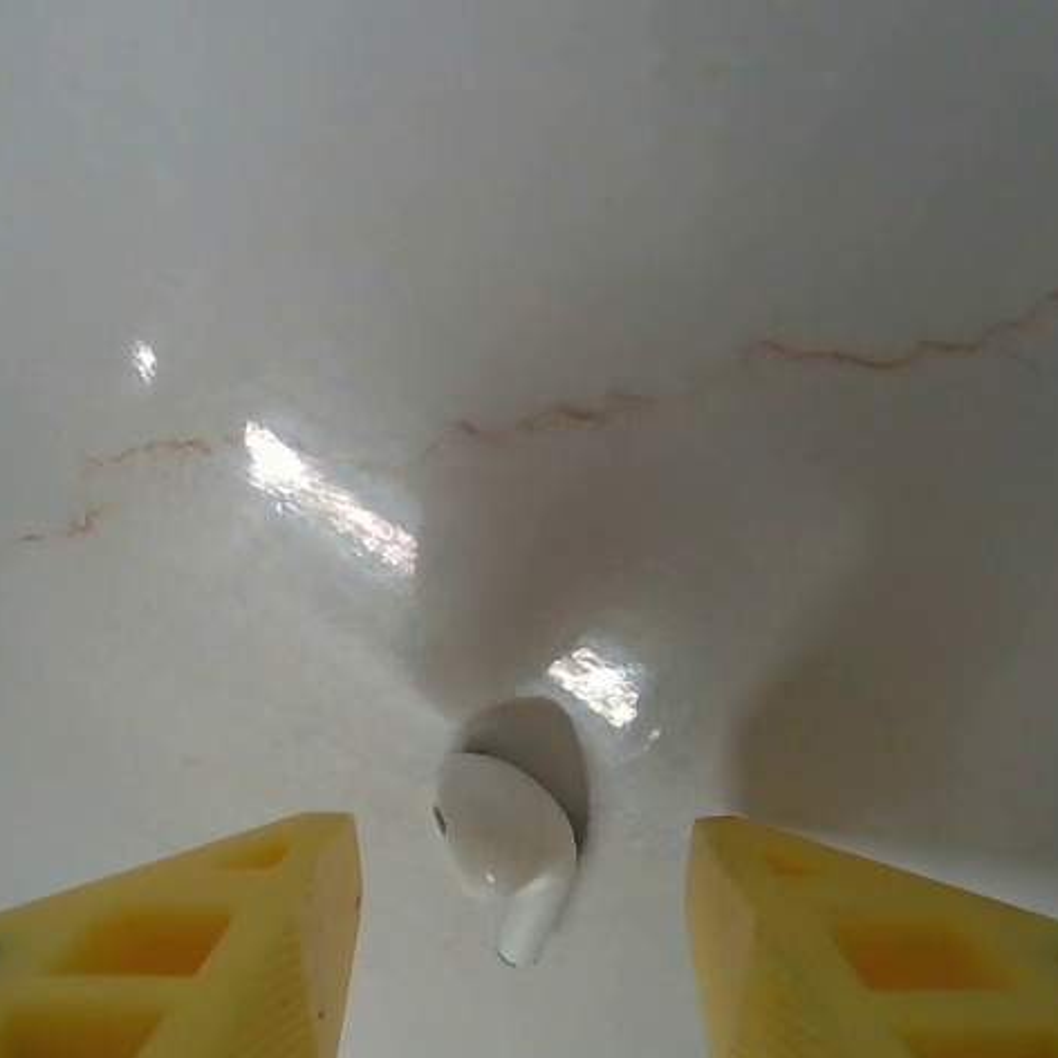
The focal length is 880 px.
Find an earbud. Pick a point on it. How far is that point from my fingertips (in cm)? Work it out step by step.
Where the fingertips would meet: at (523, 852), depth ≈ 9.4 cm
Earbud: at (507, 834), depth ≈ 9.7 cm
Forward = object depth − fingertip depth = 9.7 − 9.4 = 0.3 cm
Right of the fingertips ≈ -0.2 cm
Down from the fingertips ≈ -0.1 cm
Total distance = √(forward² + right² + down²) = √(0.3² + (-0.2)² + (-0.1)²) = 0.4 cm
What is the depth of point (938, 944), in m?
0.069
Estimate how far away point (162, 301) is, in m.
0.088
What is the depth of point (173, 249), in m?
0.085
